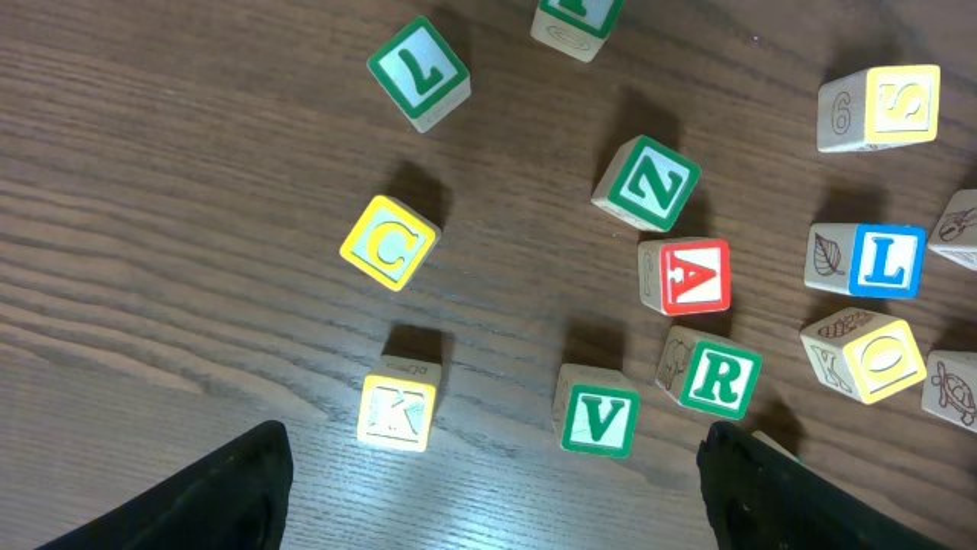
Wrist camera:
Question: A cursor meant for the light-wood cube located at column 860, row 342 was placed on the yellow-faced cube located at column 391, row 239 by mistake. Which direction, as seen in this photo, corrects it: left or right?
Answer: right

Question: Once the picture is given a quarter turn to the left, is the light-wood cube located at column 860, row 342 positioned higher or lower than the yellow-faced cube located at column 391, row 239?
Answer: higher

